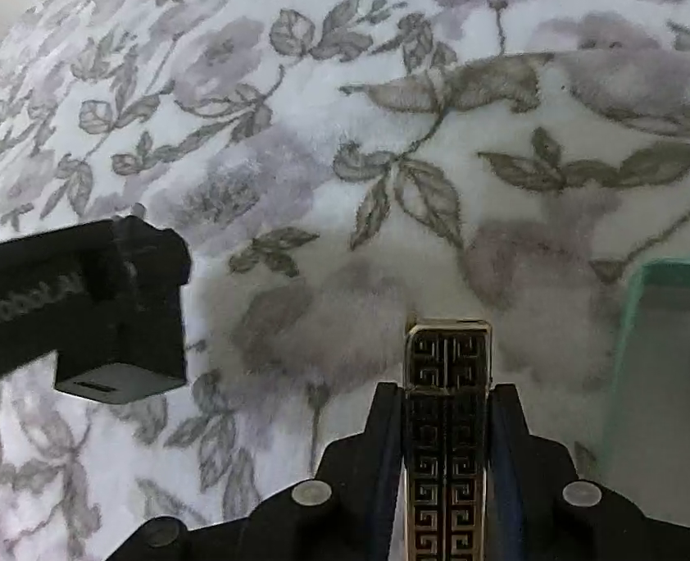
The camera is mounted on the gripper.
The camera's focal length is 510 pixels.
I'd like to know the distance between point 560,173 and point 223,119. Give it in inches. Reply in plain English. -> A straight line from point 560,173 to point 223,119 would be 6.4 in long.
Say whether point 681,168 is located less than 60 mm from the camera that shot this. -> no
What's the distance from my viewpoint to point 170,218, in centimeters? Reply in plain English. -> Along the camera's viewing axis, point 170,218 is 21.7 cm out.
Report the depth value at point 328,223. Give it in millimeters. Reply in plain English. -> In this image, the depth of point 328,223 is roughly 191 mm.
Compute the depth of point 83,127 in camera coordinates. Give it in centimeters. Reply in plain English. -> The range from the camera to point 83,127 is 29.7 cm.
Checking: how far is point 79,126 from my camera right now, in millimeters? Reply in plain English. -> From the viewpoint of this photo, point 79,126 is 300 mm away.
